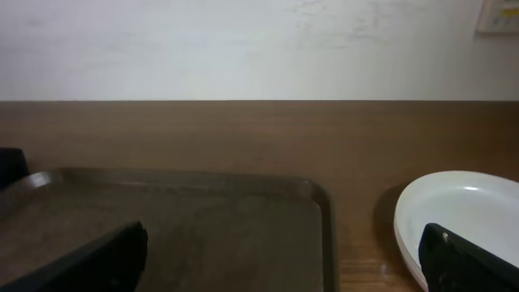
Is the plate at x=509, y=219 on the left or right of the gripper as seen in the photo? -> Right
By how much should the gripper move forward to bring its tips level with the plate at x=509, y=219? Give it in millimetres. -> 172 millimetres
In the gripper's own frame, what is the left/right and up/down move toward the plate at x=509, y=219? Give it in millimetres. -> 247 millimetres to the right, 145 millimetres down
